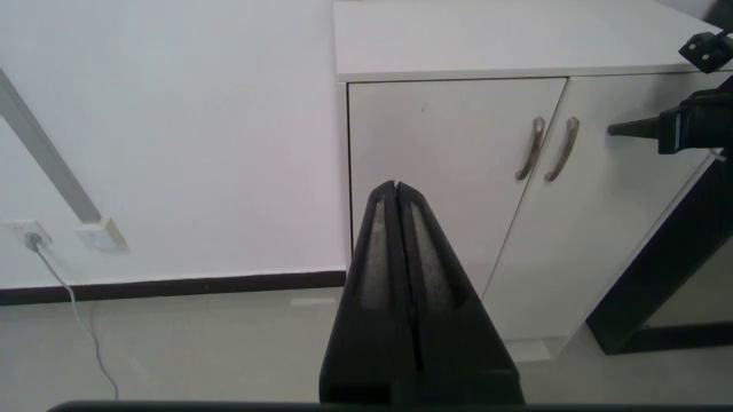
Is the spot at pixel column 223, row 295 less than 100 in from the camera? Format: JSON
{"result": true}
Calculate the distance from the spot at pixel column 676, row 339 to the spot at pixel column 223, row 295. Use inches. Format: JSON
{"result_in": 53.3}
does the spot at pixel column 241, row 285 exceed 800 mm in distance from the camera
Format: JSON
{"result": true}
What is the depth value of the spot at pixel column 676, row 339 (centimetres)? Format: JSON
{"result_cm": 109.0}
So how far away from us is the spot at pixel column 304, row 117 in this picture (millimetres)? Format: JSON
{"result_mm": 779}
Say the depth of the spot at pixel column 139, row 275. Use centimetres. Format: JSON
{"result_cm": 109.1}
